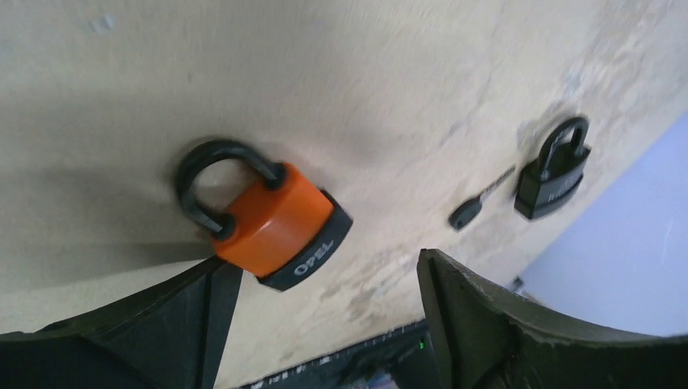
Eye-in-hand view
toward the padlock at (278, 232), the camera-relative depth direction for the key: closer
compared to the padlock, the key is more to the right in this shot.
